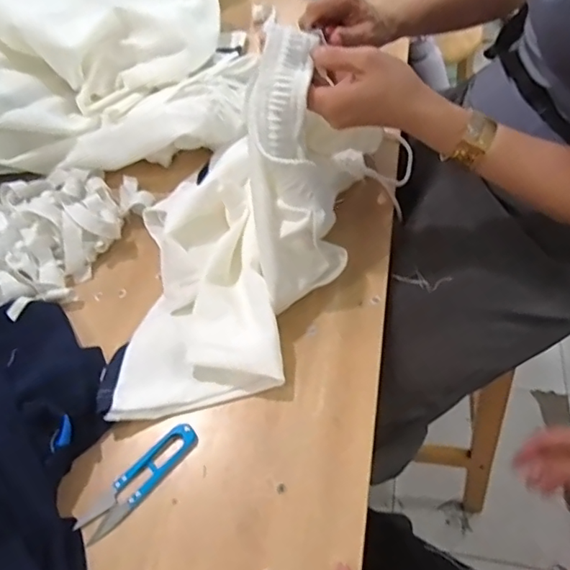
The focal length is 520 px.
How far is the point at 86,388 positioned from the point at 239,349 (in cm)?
14.6

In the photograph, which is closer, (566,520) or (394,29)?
(394,29)

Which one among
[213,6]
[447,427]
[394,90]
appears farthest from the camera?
[447,427]

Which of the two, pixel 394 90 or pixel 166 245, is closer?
pixel 394 90

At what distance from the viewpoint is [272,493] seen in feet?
1.438

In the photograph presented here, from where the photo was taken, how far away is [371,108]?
17.54 inches

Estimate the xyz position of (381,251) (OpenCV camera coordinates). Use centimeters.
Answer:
(10.7, -3.7, 57.9)

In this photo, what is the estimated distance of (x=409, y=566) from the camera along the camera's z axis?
1.498ft

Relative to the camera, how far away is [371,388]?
0.482 metres

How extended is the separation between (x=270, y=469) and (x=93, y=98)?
526 millimetres

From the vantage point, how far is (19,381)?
0.475 m

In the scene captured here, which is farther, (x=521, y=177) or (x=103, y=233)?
(x=103, y=233)

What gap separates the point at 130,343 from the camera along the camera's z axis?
0.514 meters

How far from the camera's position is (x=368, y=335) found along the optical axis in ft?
1.694

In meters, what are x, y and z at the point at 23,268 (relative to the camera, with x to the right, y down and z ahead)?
(-0.294, -0.018, 0.583)

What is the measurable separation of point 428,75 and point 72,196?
72.1cm

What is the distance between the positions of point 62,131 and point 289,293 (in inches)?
15.50

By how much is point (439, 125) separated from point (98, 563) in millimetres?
458

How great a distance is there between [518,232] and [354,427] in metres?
0.261

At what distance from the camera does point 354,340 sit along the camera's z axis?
1.688ft

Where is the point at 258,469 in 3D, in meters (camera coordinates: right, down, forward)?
(-0.023, 0.160, 0.450)

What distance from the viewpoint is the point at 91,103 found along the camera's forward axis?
2.235ft

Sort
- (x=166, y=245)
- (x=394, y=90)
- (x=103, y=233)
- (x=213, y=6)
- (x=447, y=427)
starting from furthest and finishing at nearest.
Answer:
(x=447, y=427) → (x=213, y=6) → (x=103, y=233) → (x=166, y=245) → (x=394, y=90)
